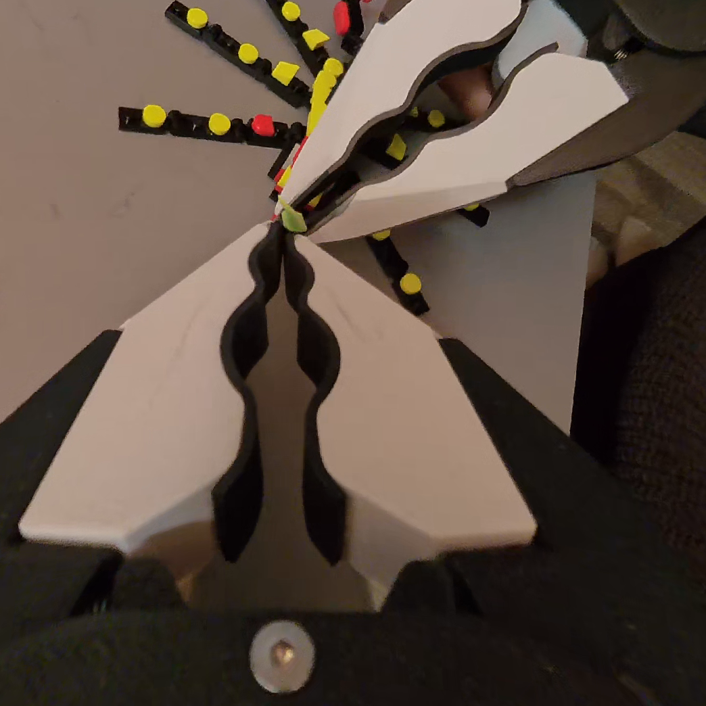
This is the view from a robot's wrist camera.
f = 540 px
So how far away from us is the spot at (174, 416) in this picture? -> 7.9 cm
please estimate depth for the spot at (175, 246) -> 17.6 cm
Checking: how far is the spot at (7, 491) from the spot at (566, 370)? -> 22.0 cm
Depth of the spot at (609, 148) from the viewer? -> 15.7 cm
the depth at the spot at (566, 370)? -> 24.3 cm
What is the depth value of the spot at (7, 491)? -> 6.7 cm
